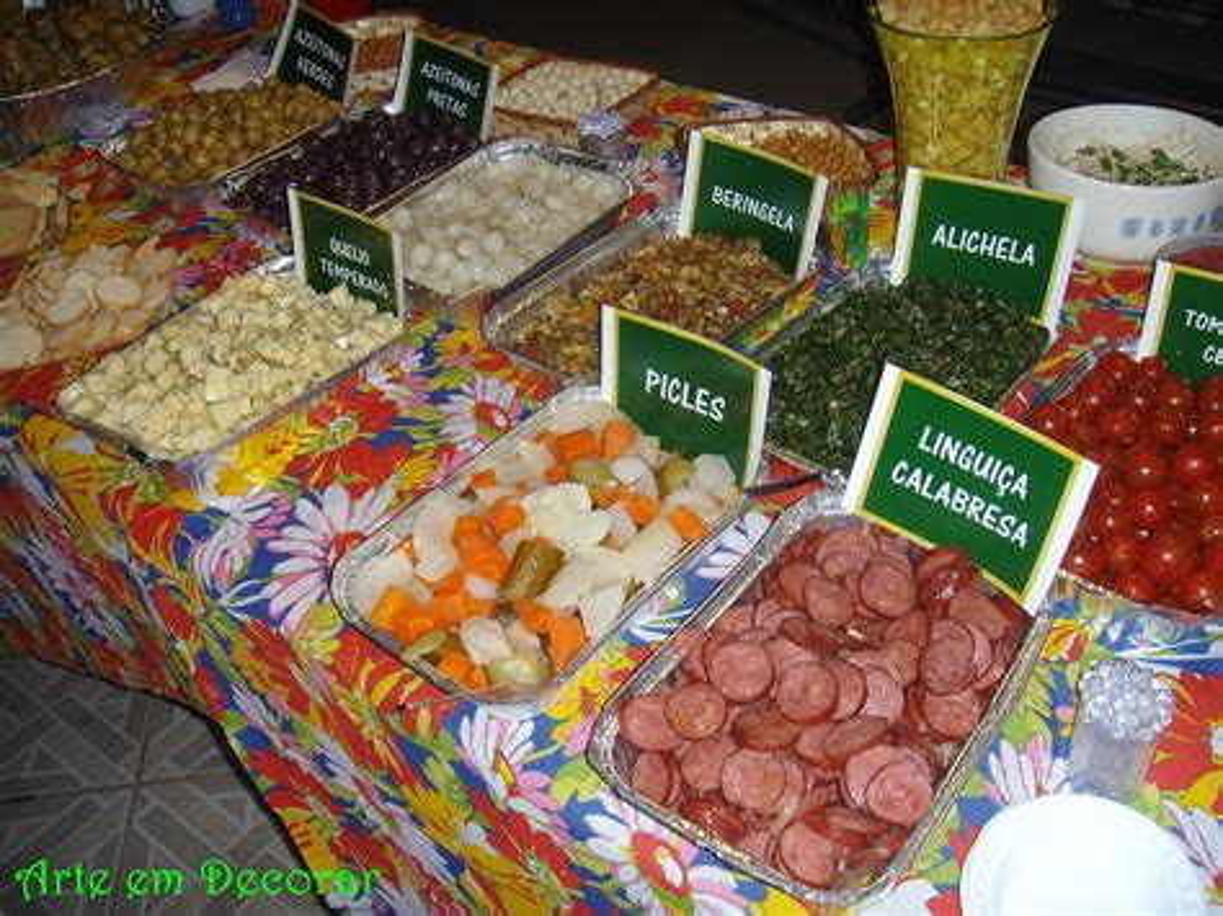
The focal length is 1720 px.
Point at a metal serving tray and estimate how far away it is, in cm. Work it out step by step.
Position in the image: (455, 486)
Opposite edges: (341, 610), (739, 517)
Size in the image = sqrt((739 - 341)^2 + (610 - 517)^2) = 409 px
True size: about 25.0 cm
Distance = focal length * true size / size in the image = 1720 * 25.0 / 409 = 105.1 cm
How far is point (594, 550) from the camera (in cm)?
102.9
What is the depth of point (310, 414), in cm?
120.3
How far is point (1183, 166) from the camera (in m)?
1.22
